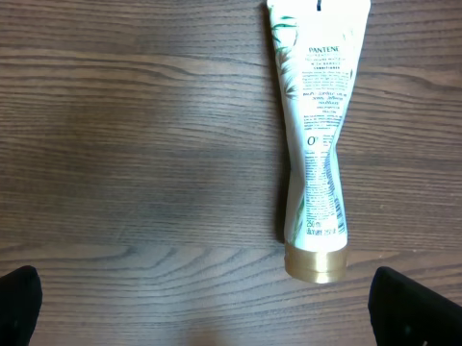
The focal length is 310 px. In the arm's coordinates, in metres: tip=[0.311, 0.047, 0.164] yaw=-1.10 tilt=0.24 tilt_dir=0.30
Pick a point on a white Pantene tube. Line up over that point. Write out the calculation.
White Pantene tube: pixel (318, 28)
Going straight down, the gripper lands at: (190, 169)
Gap right in the image ≈ 0.090 m
Gap up in the image ≈ 0.108 m
Image right, in the arm's axes = (cos(yaw), sin(yaw)) = (cos(-1.10), sin(-1.10)) = (0.454, -0.891)
Image up, in the arm's axes = (-sin(yaw), cos(yaw)) = (0.891, 0.454)
Move = gap right × image right + gap up × image up = 0.090 × (0.454, -0.891) + 0.108 × (0.891, 0.454) = (0.137, -0.031) m
Goal = tip + move = (0.311, 0.047) + (0.137, -0.031) = (0.448, 0.016) m
Length of the move = √(0.137² + (-0.031)²) = 0.140 m
Lined up already (within 0.02 m)? 0.140 ≥ 0.02, so no
